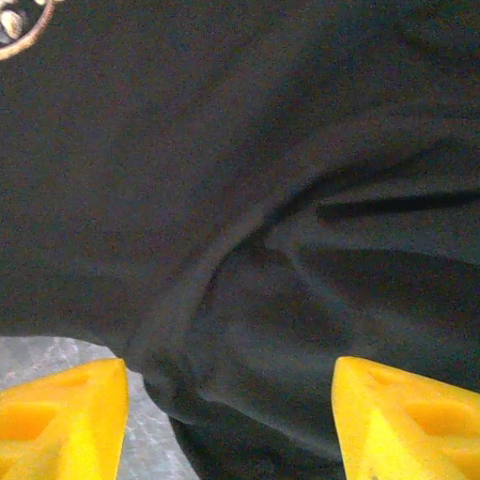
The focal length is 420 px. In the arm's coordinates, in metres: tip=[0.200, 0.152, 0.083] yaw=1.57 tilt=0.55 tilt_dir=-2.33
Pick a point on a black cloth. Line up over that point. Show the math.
Black cloth: pixel (238, 177)
Where the gripper would land: (303, 300)
Error right in the picture ~ -0.027 m
Error up in the picture ~ 0.045 m
Picture right, in the arm's axes = (cos(yaw), sin(yaw)) = (cos(1.57), sin(1.57)) = (0.001, 1.000)
Picture up, in the arm's axes = (-sin(yaw), cos(yaw)) = (-1.000, 0.001)
Move = error right * picture right + error up * picture up = -0.027 * (0.001, 1.000) + 0.045 * (-1.000, 0.001) = (-0.045, -0.027) m
Goal = tip + move = (0.200, 0.152) + (-0.045, -0.027) = (0.155, 0.125) m
Distance to move = sqrt((-0.045)**2 + (-0.027)**2) = 0.052 m
Lined up to begin with (within 0.02 m)? 0.052 >= 0.02, so no
